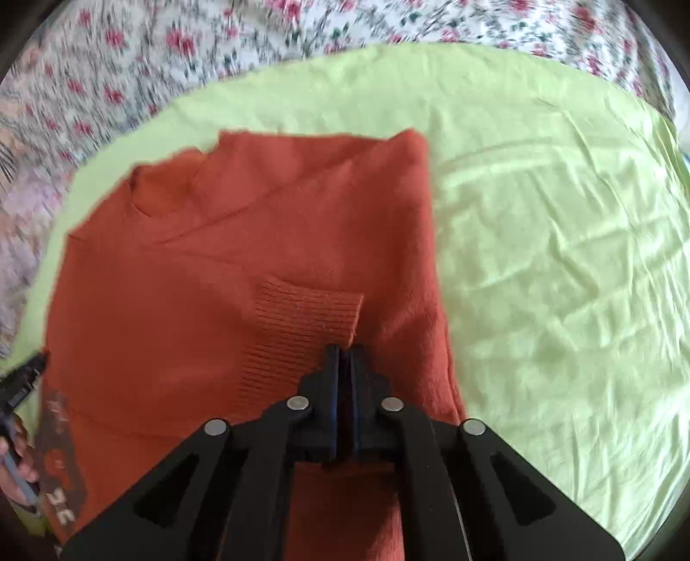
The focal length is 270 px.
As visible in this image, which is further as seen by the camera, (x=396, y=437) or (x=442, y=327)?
(x=442, y=327)

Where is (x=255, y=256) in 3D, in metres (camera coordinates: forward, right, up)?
(0.146, -0.050, 0.018)

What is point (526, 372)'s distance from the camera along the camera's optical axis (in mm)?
108

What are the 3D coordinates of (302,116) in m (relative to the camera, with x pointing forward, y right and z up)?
(0.207, -0.038, 0.158)

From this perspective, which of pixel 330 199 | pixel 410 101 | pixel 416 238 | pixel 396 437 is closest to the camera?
pixel 396 437

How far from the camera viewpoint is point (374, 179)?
145 millimetres

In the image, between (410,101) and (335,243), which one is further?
(410,101)

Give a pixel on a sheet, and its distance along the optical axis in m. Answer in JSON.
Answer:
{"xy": [560, 258], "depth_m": 0.126}

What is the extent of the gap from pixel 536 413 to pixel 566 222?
0.133 metres

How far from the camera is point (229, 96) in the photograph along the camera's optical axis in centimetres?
22.6

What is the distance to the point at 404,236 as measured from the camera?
0.125m

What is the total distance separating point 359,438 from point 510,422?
90 millimetres

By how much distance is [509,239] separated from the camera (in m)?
0.135

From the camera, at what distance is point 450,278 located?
0.135 metres

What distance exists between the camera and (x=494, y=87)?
0.202 meters

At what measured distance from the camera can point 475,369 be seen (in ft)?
0.371

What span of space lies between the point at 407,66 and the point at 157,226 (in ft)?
0.996

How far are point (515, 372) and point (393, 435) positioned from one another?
85mm
